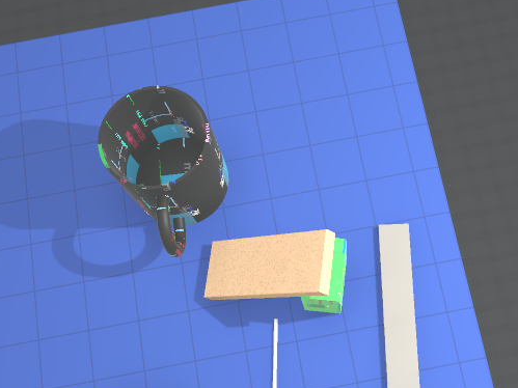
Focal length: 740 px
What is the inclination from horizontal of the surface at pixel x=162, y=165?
0 degrees

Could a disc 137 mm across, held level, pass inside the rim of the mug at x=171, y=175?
no

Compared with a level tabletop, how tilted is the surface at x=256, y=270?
34 degrees

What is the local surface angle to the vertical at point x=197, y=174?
1 degree

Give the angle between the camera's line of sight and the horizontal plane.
69 degrees

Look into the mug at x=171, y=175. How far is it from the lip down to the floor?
90 mm

